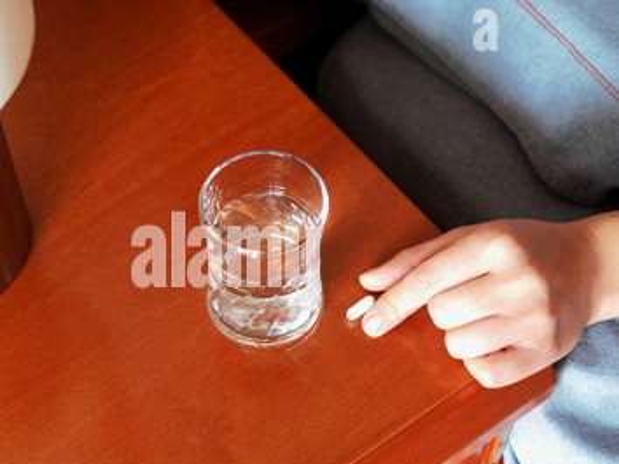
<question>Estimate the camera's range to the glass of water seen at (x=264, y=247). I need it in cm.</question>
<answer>72.6 cm</answer>
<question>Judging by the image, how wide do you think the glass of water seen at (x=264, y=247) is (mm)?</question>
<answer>57 mm</answer>
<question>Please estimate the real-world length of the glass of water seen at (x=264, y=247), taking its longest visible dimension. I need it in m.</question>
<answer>0.100 m</answer>
